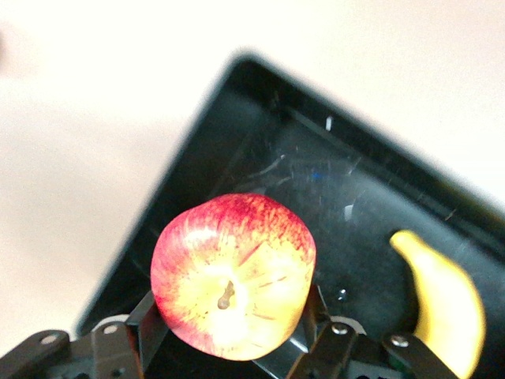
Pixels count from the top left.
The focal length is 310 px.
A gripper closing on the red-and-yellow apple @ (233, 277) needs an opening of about 6cm.
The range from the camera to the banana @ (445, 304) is 22cm.
